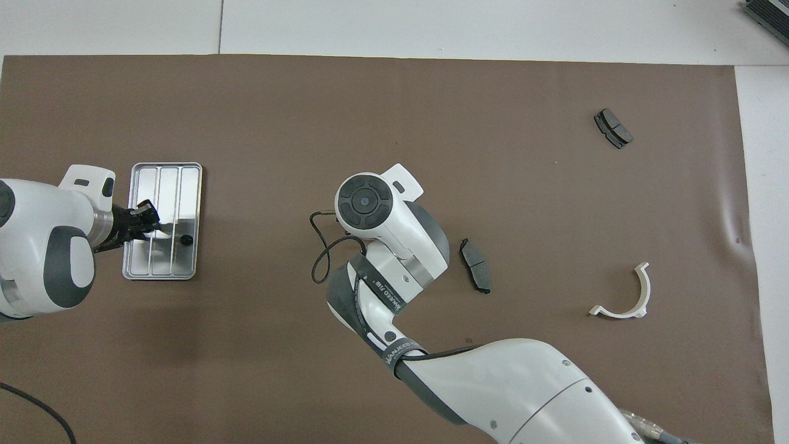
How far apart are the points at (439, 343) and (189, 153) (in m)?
0.654
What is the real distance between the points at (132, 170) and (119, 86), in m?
0.201
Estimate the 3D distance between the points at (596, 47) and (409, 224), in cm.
71.4
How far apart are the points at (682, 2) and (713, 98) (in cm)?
24.0
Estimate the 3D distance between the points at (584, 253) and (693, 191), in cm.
27.0
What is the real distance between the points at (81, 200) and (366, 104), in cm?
54.7
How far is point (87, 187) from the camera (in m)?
0.657
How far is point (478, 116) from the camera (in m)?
0.917
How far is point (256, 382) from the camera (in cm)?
83.4
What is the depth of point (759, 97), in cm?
92.6
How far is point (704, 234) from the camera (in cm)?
88.1
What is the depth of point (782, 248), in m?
0.884
